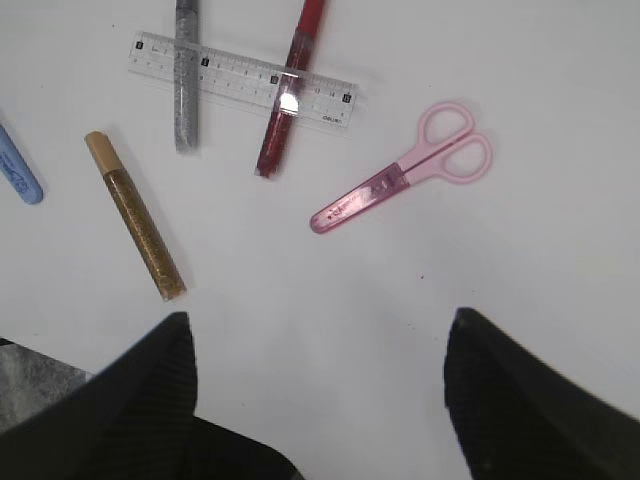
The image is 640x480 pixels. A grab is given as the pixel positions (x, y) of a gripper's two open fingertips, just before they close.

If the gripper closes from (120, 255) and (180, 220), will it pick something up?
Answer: Yes

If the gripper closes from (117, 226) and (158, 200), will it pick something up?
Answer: Yes

